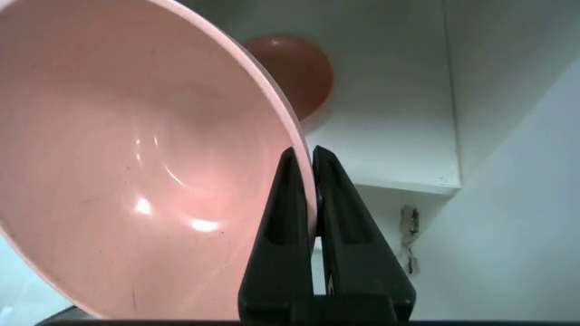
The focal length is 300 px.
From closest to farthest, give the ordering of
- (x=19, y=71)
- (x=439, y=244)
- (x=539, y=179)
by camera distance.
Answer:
(x=19, y=71) < (x=539, y=179) < (x=439, y=244)

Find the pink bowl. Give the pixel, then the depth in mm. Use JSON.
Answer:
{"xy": [136, 163], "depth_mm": 166}

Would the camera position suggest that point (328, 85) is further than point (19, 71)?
Yes

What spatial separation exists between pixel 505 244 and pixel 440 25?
0.28 meters

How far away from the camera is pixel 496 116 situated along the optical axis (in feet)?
0.69

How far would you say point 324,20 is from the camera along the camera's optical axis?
40.4cm

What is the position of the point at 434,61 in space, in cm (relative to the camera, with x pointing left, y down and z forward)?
(-16.8, -11.7, 33.8)

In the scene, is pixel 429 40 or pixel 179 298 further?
pixel 429 40

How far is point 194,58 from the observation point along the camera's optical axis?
0.424 ft

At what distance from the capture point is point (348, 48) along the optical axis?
371 mm

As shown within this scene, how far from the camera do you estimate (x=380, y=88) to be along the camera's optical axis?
33.4cm

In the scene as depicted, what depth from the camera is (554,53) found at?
0.15 meters

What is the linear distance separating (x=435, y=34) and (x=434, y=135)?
14.6 centimetres

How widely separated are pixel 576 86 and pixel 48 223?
0.26 m

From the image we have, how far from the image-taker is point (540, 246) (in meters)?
0.16

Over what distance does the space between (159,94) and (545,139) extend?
205 mm

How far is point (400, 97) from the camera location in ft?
1.06

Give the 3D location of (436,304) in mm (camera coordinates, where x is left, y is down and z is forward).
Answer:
(-162, 156, 321)
